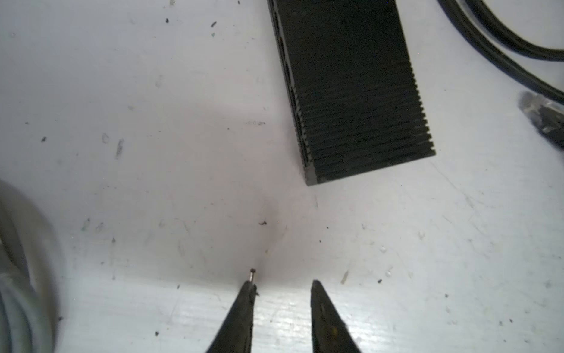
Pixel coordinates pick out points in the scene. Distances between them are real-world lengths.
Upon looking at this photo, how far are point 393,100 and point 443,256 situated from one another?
101 millimetres

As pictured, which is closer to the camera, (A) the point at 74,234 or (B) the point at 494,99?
(A) the point at 74,234

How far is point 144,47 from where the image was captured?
0.128m

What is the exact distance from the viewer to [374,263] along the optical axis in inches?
5.13

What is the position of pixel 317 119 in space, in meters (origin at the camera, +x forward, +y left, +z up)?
(0.105, -0.018, 0.028)

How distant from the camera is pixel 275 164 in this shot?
12.9cm

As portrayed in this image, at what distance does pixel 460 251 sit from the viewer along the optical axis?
0.134 metres

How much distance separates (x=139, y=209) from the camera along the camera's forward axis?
12.3cm

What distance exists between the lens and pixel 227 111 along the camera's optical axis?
12.9 cm

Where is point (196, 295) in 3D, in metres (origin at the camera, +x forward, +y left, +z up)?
(0.123, 0.052, -0.067)

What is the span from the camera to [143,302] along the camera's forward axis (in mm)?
121

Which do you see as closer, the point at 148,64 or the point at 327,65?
the point at 327,65

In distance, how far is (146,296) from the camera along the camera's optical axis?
0.121 meters

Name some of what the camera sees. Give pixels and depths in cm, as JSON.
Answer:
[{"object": "switch", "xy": [352, 91], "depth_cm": 10.7}]

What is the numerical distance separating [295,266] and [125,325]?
0.105 meters

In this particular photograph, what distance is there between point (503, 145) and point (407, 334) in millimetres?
134

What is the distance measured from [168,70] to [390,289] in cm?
19.2
